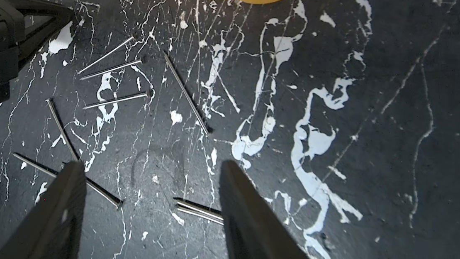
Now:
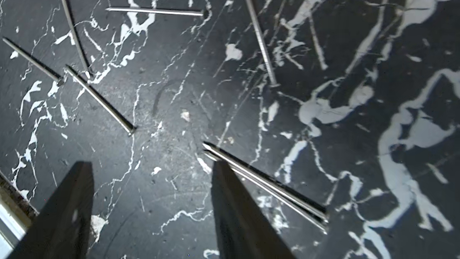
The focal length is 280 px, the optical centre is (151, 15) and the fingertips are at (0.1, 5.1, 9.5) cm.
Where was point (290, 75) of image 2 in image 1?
[218, 123]
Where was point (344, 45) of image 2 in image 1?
[246, 90]
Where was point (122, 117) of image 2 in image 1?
[111, 195]
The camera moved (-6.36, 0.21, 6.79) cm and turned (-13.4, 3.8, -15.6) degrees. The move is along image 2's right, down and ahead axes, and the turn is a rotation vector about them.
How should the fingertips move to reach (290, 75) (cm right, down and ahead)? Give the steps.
Same point in image 1: (218, 123)
Lens distortion: small
With the camera's turn undone = (218, 123) rotated by (13.4, -3.8, 15.6) degrees = (175, 63)
Shift in x = 175 - 290 = -115 px
Pixels from centre = 175 - 151 = 24 px
Depth = (focal length · move right - pixels from centre · move ahead) / shift = (280 · (-6.36) - 24 · 6.79) / (-115) = (-1780.8 - 162.96) / (-115) = -1943.76 / (-115) = 16.9 cm
Right of the camera ≈ 8.5 cm
Down from the camera ≈ 3.4 cm
Offset = (right, down, depth) - fingertips = (8.5, 3.4, 16.9) - (0.1, 5.1, 9.5) = (8.4, -1.7, 7.4) cm
Is that point where the fingertips would close? no
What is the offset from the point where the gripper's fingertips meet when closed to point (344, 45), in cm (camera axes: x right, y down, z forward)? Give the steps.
Same point in image 1: (246, 90)
Lens distortion: small
With the camera's turn undone = (246, 90) rotated by (13.4, -3.8, 15.6) degrees = (209, 42)
Shift in x = 209 - 344 = -135 px
Pixels from centre = 209 - 151 = 58 px
Depth = (focal length · move right - pixels from centre · move ahead) / shift = (280 · (-6.36) - 58 · 6.79) / (-135) = (-1780.8 - 393.82) / (-135) = -2174.62 / (-135) = 16.1 cm
Right of the camera ≈ 11.2 cm
Down from the camera ≈ 1.6 cm
Offset = (right, down, depth) - fingertips = (11.2, 1.6, 16.1) - (0.1, 5.1, 9.5) = (11.1, -3.5, 6.6) cm
Is that point where the fingertips would close? no
